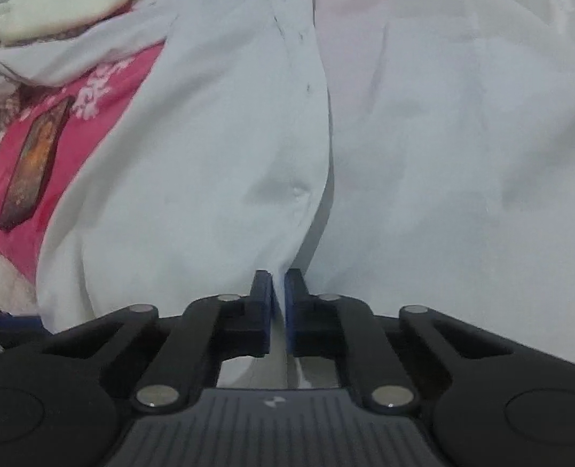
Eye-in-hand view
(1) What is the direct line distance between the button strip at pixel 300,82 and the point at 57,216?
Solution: 20 cm.
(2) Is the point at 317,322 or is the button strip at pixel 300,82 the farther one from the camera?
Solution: The button strip at pixel 300,82.
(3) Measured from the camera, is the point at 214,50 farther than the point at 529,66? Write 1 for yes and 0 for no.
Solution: 1
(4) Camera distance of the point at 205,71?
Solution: 27 cm.
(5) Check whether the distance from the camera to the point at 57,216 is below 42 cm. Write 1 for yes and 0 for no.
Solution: 1
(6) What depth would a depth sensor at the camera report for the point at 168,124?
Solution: 27 cm.
